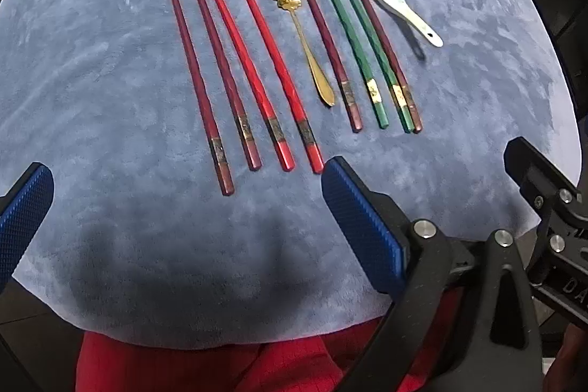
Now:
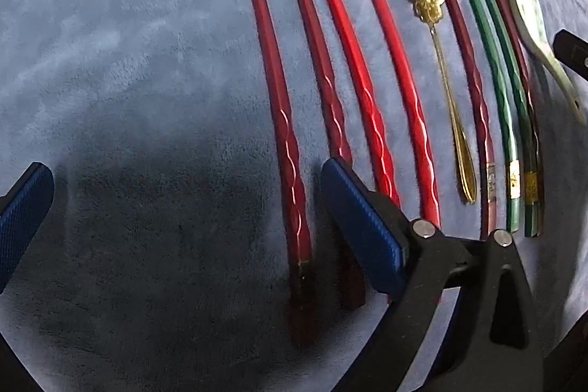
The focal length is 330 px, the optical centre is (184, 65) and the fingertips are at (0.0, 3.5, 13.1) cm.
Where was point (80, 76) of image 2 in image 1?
[89, 66]
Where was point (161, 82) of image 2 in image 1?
[131, 62]
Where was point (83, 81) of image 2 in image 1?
[91, 68]
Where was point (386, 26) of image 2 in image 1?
[256, 16]
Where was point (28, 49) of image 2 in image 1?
[56, 58]
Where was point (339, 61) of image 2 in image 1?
[227, 39]
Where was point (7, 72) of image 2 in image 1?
[46, 72]
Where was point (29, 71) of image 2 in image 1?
[59, 68]
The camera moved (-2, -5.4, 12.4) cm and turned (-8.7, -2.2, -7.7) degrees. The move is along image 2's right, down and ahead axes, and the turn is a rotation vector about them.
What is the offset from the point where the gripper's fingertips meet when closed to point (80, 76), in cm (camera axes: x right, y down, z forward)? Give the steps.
Same point in image 1: (89, 66)
Lens distortion: small
With the camera's turn undone = (89, 66) rotated by (8.7, 2.2, 7.7) degrees = (105, 4)
Shift in y = 4 − 76 = -72 px
Pixels from centre = 4 − 65 = -61 px
Depth = (focal length × move down − pixels from centre × move ahead) / shift = (330 × (-5.4) − (-61) × 12.4) / (-72) = (-1782 − (-756.4)) / (-72) = -1025.6 / (-72) = 14.2 cm
Right of the camera = (x − centre x) × depth / focal length = (80 − 184) × 14.2 / 330 = -4.5 cm
Down from the camera = (y − centre y) × depth / focal length = (76 − 65) × 14.2 / 330 = 0.5 cm
From the fingertips = (right, down, depth) − fingertips = (-4.5, 0.5, 14.2) − (0.0, 3.5, 13.1) = (-4.5, -3.0, 1.1) cm
Would closing now pinch that exact spot? no
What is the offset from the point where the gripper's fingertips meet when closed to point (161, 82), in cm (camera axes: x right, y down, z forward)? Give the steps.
Same point in image 1: (131, 62)
Lens distortion: small
With the camera's turn undone = (131, 62) rotated by (8.7, 2.2, 7.7) degrees = (148, 5)
Shift in y = 5 − 82 = -77 px
Pixels from centre = 5 − 65 = -60 px
Depth = (focal length × move down − pixels from centre × move ahead) / shift = (330 × (-5.4) − (-60) × 12.4) / (-77) = (-1782 − (-744)) / (-77) = -1038 / (-77) = 13.5 cm
Right of the camera = (x − centre x) × depth / focal length = (161 − 184) × 13.5 / 330 = -0.9 cm
Down from the camera = (y − centre y) × depth / focal length = (82 − 65) × 13.5 / 330 = 0.7 cm
From the fingertips = (right, down, depth) − fingertips = (-0.9, 0.7, 13.5) − (0.0, 3.5, 13.1) = (-0.9, -2.8, 0.4) cm
Would closing now pinch that exact spot? no
